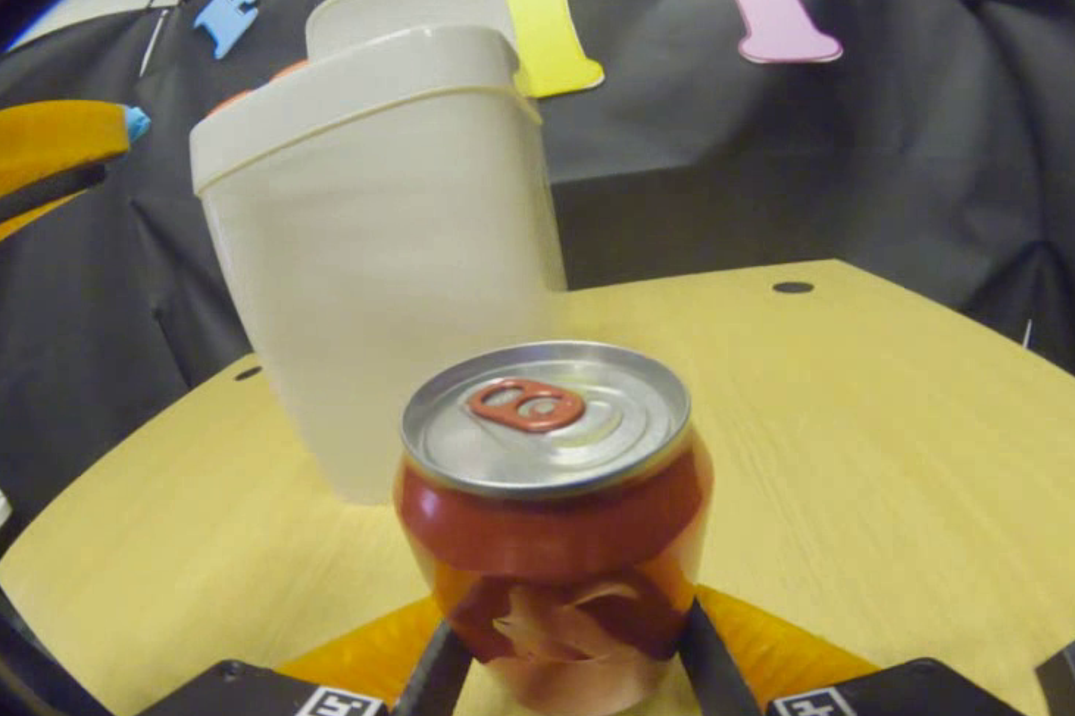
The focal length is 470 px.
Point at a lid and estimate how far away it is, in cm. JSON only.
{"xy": [552, 416], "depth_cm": 8.6}
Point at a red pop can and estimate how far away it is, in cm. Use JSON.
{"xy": [552, 493], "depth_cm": 7.2}
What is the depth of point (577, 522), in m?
0.075
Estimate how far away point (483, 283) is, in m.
0.224
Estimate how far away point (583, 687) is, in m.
0.101
